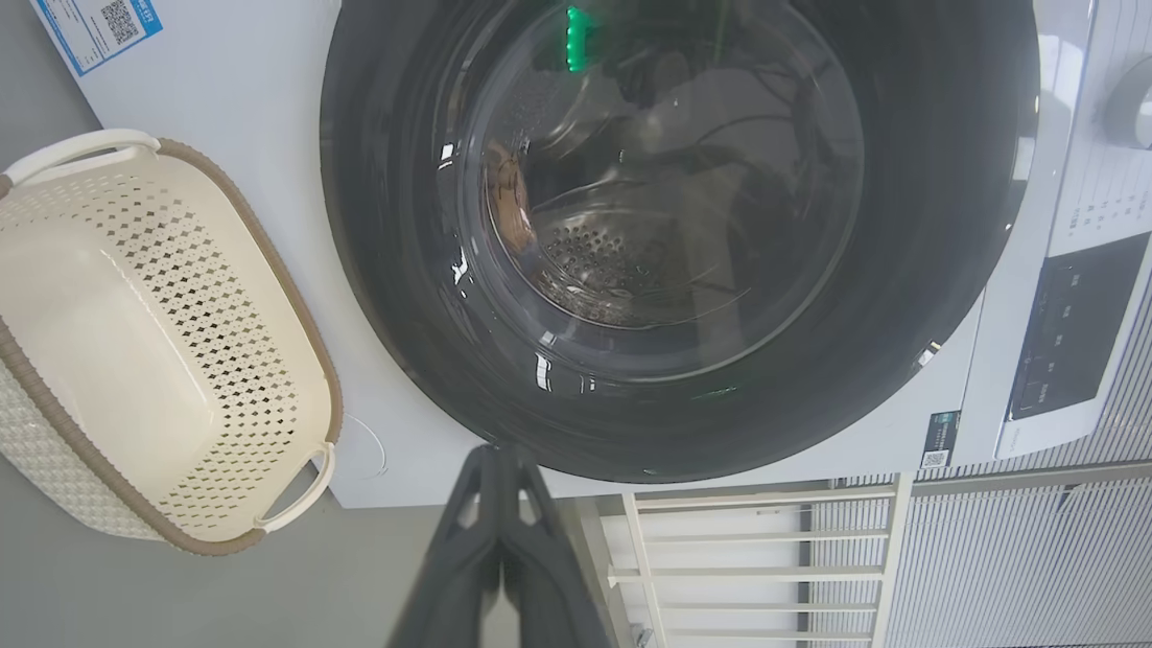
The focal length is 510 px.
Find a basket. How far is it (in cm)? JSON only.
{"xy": [112, 330], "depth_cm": 42.9}
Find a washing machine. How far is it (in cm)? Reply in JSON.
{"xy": [706, 241], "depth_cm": 39.4}
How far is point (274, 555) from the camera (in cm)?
55.4
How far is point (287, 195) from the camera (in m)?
0.417
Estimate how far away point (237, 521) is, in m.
0.389
